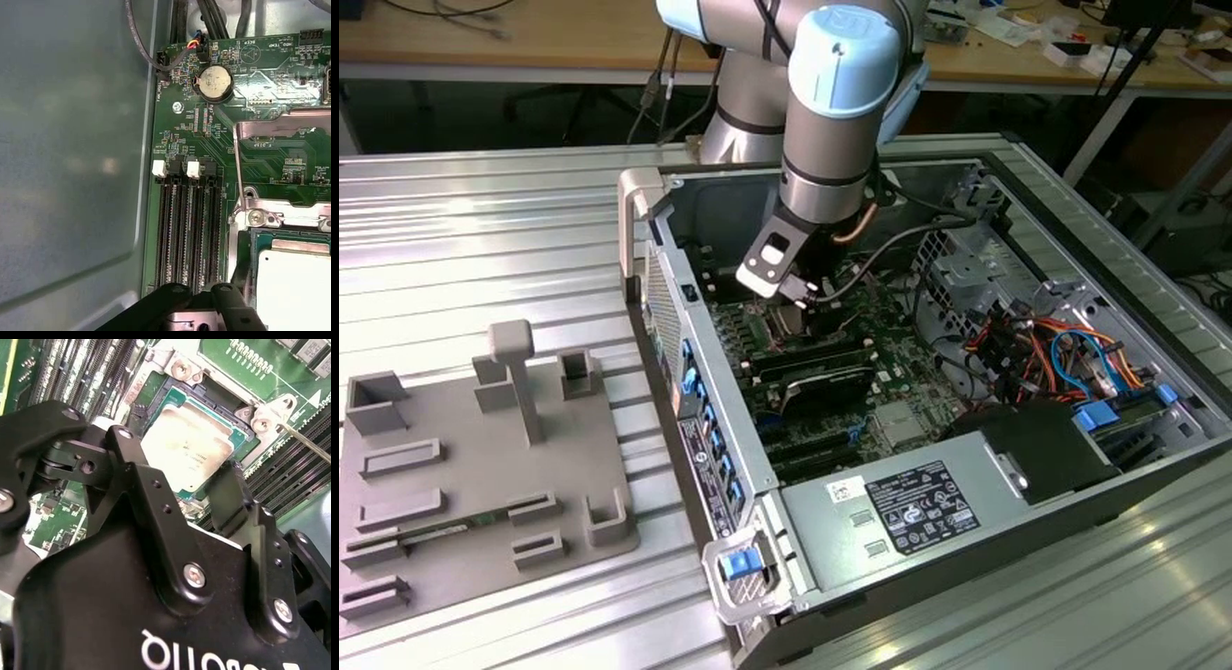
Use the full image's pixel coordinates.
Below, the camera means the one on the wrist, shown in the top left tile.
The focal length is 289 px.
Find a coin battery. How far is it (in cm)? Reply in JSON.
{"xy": [214, 81], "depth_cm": 16.7}
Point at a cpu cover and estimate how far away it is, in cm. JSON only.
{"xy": [319, 121], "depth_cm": 14.2}
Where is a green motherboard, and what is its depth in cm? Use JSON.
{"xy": [183, 127], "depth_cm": 17.5}
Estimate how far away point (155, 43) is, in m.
0.177
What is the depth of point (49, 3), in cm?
10.1
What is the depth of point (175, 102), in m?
0.176
